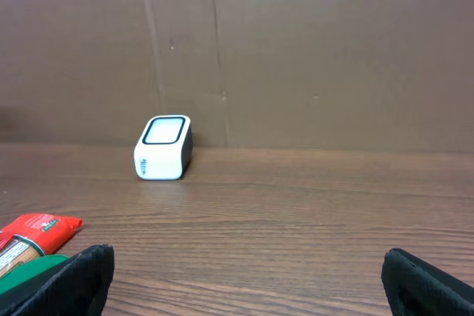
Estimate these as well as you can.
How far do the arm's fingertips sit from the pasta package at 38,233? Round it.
15in
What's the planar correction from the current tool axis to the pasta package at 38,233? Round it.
left 10in; down 6in
